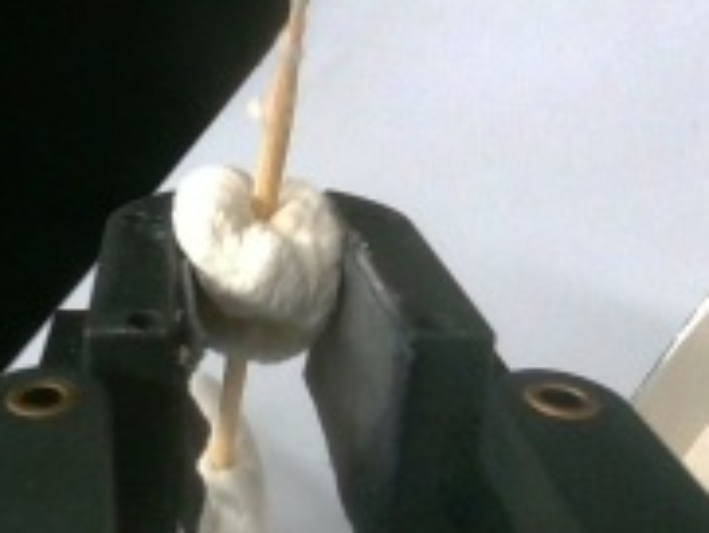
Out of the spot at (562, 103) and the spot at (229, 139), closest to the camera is the spot at (562, 103).
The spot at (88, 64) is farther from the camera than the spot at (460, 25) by 599 millimeters.
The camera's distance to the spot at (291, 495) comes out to 291 millimeters.
